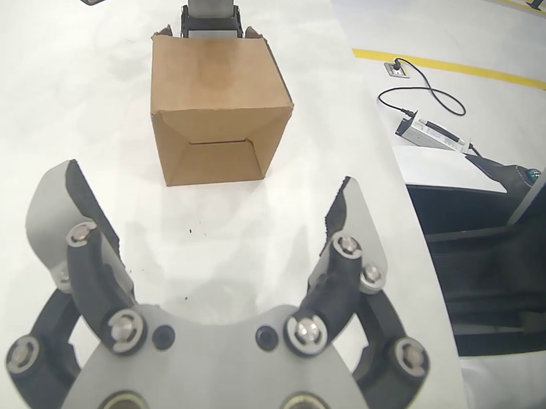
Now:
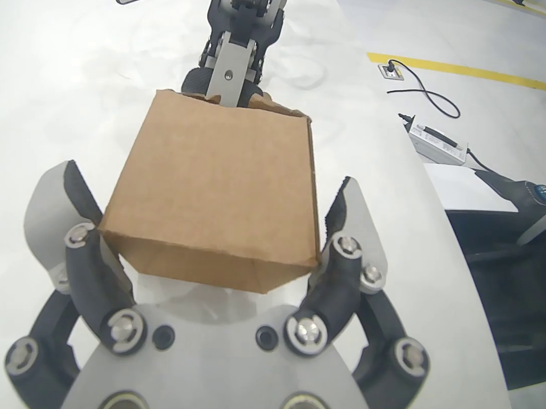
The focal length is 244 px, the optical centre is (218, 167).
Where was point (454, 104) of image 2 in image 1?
[460, 102]
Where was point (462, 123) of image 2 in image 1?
[466, 120]
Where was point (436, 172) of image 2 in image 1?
[422, 153]
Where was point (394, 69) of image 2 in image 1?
[400, 67]
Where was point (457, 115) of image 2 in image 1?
[462, 112]
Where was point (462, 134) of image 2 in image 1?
[465, 130]
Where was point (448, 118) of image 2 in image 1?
[452, 115]
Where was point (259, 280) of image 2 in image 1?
[208, 147]
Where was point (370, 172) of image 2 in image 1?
[327, 115]
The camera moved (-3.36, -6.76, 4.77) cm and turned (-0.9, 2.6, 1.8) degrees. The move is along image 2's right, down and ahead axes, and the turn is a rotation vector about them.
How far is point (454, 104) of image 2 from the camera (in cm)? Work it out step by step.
Same point in image 1: (460, 102)
Lens distortion: too large to triangulate
Depth by eye ~ 120.7 cm
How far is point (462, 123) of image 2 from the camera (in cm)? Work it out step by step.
Same point in image 1: (466, 120)
Lens distortion: too large to triangulate
Depth by eye ~ 113.1 cm
